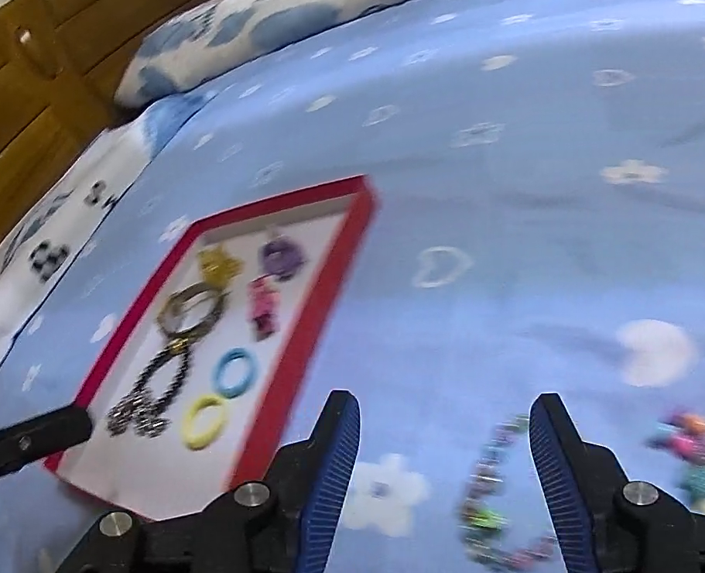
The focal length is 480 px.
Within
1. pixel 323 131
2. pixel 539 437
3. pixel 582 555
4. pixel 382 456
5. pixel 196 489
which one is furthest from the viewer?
pixel 323 131

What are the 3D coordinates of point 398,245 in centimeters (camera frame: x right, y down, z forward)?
(3.2, -2.8, 32.4)

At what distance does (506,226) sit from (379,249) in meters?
0.090

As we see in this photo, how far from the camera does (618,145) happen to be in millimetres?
288

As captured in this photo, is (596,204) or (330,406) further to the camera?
(596,204)

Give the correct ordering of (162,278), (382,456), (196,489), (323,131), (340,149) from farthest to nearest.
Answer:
(323,131), (340,149), (162,278), (196,489), (382,456)

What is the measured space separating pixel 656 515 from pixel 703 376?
0.457ft

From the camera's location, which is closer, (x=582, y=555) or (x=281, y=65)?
(x=582, y=555)

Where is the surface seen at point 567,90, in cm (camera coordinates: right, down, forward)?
(18.4, -17.4, 36.2)

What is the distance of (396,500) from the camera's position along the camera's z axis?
0.643 ft

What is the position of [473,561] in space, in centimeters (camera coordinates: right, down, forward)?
(4.3, 10.9, 16.0)

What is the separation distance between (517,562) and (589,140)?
287 millimetres

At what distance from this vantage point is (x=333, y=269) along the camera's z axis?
311mm

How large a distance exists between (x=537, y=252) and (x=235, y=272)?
0.250 meters

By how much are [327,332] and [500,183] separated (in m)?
0.159

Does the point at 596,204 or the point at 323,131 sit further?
the point at 323,131

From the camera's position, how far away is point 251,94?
31.32 inches

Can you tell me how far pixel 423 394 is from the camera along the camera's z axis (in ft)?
0.755

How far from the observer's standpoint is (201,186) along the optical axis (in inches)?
23.37

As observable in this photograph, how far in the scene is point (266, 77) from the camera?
828 mm

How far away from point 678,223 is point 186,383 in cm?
33.9

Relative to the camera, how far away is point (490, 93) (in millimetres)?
417

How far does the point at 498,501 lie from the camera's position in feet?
0.569
